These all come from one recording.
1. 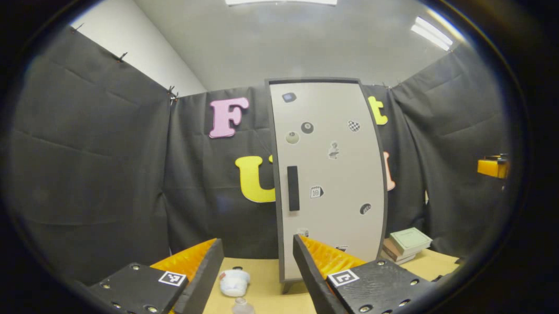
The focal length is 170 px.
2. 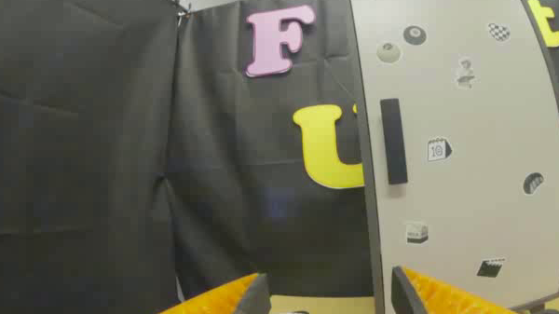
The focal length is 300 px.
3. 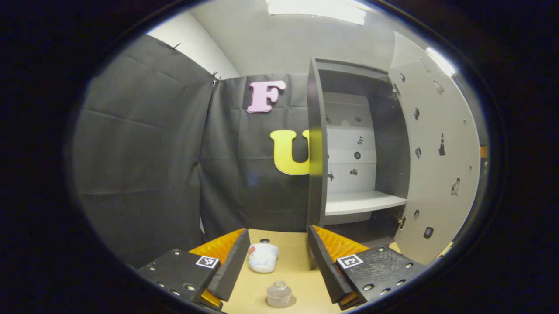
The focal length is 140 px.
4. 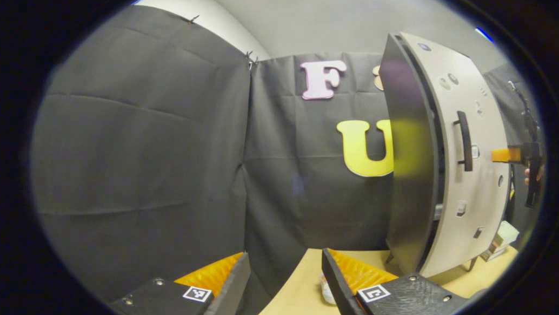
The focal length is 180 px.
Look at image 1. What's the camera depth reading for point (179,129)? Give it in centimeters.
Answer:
122.1 cm
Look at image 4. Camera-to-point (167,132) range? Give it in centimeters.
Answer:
64.5 cm
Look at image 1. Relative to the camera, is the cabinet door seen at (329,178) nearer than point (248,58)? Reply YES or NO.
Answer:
YES
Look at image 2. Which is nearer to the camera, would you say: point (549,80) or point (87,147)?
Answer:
point (549,80)
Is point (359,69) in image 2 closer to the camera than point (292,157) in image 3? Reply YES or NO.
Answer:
YES
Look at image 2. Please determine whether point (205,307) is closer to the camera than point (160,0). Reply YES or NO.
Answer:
YES
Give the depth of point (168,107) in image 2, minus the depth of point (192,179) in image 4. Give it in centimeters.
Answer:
60.6 cm
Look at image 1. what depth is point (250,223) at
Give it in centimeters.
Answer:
104.1 cm
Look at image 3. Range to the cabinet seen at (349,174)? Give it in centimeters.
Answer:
71.9 cm
